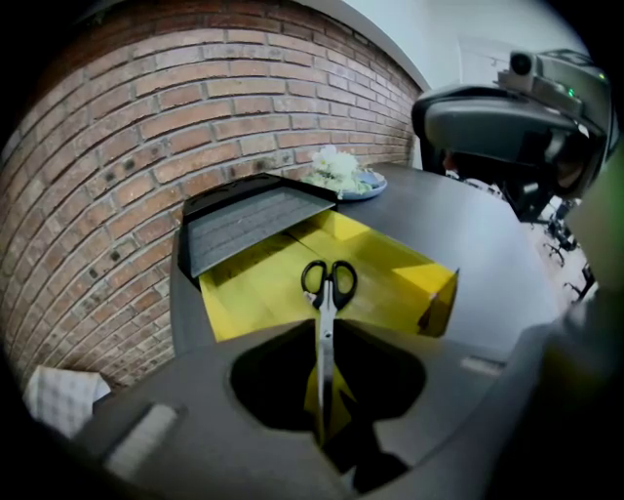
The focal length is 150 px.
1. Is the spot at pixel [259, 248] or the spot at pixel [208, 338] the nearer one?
The spot at pixel [208, 338].
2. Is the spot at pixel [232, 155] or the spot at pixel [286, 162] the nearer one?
The spot at pixel [232, 155].
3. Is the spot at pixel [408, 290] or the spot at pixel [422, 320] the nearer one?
The spot at pixel [422, 320].
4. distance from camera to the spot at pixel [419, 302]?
0.144m.
